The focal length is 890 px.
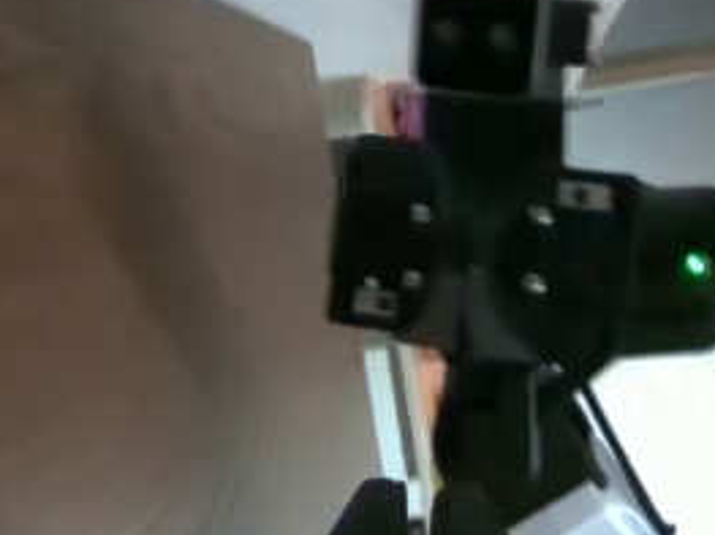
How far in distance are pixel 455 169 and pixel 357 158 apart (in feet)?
0.14

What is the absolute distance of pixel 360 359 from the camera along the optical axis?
1.00m

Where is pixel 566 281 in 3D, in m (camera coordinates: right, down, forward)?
(0.069, 0.004, 0.285)

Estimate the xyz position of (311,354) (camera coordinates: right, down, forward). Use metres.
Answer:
(-0.041, 0.078, 0.817)

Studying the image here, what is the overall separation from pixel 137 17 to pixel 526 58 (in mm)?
320

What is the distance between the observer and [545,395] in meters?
0.37

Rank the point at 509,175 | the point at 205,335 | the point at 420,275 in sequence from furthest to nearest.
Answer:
the point at 205,335 → the point at 420,275 → the point at 509,175

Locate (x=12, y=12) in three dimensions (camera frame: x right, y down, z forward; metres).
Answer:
(-0.155, -0.115, 0.400)

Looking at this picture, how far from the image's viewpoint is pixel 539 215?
0.883 ft

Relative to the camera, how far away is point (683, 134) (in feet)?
9.78

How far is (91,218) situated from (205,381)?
154 millimetres

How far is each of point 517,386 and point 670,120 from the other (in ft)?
9.39

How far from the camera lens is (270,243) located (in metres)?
0.74

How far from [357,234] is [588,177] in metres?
0.08

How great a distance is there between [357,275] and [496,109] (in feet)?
0.24

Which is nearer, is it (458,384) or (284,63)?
(458,384)

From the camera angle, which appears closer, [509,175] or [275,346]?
[509,175]

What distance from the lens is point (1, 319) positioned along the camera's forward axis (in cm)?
36.6

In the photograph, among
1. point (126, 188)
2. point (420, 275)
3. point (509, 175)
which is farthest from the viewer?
point (126, 188)

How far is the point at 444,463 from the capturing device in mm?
367

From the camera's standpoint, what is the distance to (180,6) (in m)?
0.61

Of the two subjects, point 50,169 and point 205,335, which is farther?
point 205,335

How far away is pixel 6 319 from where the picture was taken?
1.214 ft
